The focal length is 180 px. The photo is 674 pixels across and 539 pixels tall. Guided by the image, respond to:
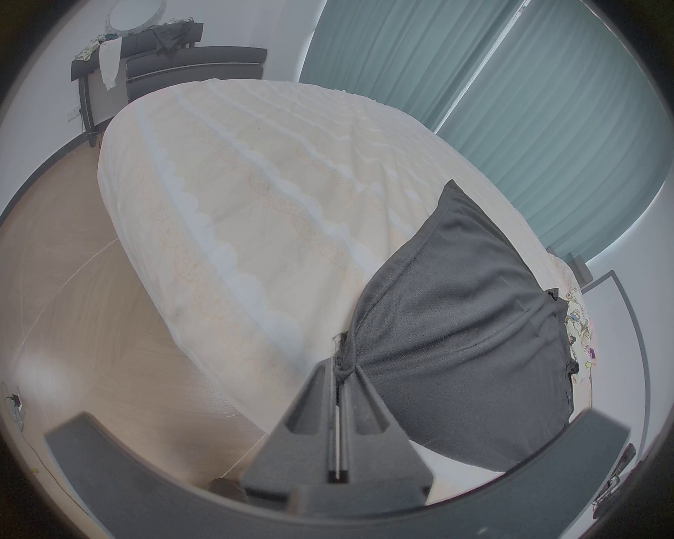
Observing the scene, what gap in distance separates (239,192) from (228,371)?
123mm

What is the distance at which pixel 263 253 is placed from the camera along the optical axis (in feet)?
0.353

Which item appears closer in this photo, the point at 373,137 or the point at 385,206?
the point at 385,206

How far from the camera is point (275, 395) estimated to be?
80mm

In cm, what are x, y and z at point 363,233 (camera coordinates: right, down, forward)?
(2.2, -2.9, 14.5)

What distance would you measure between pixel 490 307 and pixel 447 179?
0.336 metres

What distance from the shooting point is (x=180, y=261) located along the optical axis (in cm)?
9.1

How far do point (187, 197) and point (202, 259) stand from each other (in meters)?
0.059

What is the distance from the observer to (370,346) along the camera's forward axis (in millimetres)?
97

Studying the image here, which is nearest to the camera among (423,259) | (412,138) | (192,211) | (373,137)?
(192,211)

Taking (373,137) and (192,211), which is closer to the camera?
(192,211)

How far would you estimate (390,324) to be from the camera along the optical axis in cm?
10.7

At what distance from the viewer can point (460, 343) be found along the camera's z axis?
11.7 centimetres

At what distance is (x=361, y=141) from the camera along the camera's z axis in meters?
0.266

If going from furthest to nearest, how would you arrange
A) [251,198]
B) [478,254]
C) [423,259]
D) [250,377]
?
[478,254]
[423,259]
[251,198]
[250,377]

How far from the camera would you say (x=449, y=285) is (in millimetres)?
141

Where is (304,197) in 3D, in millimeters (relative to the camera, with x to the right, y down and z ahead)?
(-27, -60, 145)

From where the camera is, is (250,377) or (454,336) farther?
(454,336)

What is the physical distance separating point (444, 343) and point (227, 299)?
144 mm

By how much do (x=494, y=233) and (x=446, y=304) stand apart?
0.235 m

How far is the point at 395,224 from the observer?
0.563ft

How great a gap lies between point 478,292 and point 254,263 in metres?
0.200

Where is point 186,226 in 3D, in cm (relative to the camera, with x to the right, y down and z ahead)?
(-10.1, -2.9, 9.9)
